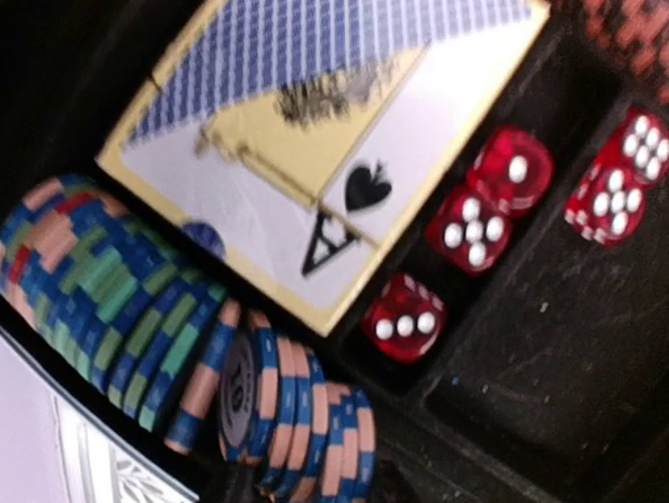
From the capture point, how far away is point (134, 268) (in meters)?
0.087

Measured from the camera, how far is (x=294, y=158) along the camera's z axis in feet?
0.290

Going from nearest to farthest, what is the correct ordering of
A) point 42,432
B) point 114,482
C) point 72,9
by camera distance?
point 72,9
point 114,482
point 42,432

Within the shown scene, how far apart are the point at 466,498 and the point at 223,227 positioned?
0.106 meters

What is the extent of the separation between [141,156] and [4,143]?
35 mm

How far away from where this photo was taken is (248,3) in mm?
86

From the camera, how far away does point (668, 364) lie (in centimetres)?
10.9

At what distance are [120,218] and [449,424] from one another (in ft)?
0.301

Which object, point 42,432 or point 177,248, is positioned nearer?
point 177,248

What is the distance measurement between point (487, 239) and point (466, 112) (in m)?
0.029

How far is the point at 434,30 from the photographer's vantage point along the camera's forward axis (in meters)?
0.086

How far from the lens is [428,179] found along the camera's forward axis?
0.088m

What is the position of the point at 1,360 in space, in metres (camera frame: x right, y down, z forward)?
(-0.138, 0.046, 0.147)

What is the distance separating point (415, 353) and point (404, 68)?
63 millimetres

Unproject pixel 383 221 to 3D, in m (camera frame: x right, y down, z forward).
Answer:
(0.010, -0.006, 0.089)

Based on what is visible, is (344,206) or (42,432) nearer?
(344,206)

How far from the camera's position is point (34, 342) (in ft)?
0.314

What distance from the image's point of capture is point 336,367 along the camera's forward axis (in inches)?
4.05

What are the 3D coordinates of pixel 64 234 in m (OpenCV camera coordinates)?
(-0.057, -0.004, 0.084)

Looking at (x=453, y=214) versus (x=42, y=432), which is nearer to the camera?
(x=453, y=214)

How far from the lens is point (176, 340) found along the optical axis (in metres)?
0.084

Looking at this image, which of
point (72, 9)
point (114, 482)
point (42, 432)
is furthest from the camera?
point (42, 432)

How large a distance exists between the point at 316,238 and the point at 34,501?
208 mm
